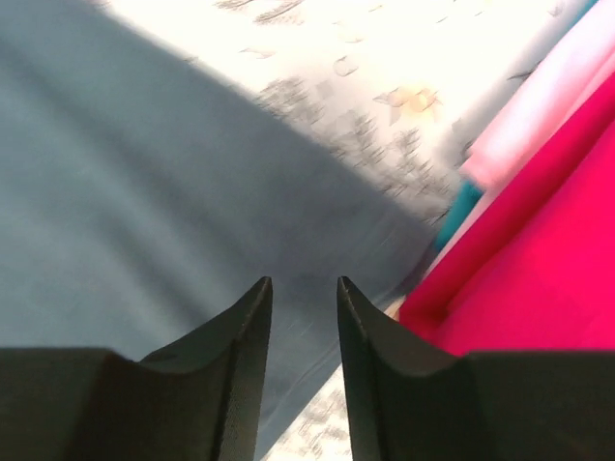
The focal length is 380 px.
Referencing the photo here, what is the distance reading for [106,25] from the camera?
135 mm

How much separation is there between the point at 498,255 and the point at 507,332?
23 millimetres

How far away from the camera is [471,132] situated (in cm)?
14.7

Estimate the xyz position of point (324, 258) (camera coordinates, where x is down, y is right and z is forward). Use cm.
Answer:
(1.2, 0.7, 16.9)

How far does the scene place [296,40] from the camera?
0.447 feet

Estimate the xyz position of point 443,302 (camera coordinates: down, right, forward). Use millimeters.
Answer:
(24, 45, 125)

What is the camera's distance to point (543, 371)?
0.03 m

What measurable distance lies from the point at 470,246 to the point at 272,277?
88mm

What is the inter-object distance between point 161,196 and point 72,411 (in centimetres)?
13.7

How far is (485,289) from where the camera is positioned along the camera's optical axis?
0.11 m

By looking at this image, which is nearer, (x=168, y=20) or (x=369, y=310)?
(x=369, y=310)

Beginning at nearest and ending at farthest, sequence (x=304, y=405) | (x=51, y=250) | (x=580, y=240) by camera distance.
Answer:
(x=580, y=240) < (x=51, y=250) < (x=304, y=405)

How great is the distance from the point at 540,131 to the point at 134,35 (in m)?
0.14

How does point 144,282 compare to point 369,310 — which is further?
point 144,282

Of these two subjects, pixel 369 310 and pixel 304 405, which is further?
pixel 304 405

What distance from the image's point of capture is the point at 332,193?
15.7 cm

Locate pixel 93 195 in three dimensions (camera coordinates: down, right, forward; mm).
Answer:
(-14, -89, 157)

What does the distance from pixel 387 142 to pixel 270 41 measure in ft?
0.19

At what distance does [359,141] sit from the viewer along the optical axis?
149mm

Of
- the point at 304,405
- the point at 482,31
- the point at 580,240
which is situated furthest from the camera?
the point at 304,405

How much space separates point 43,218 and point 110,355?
0.16 metres

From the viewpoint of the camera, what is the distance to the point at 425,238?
0.16m

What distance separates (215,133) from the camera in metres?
0.15
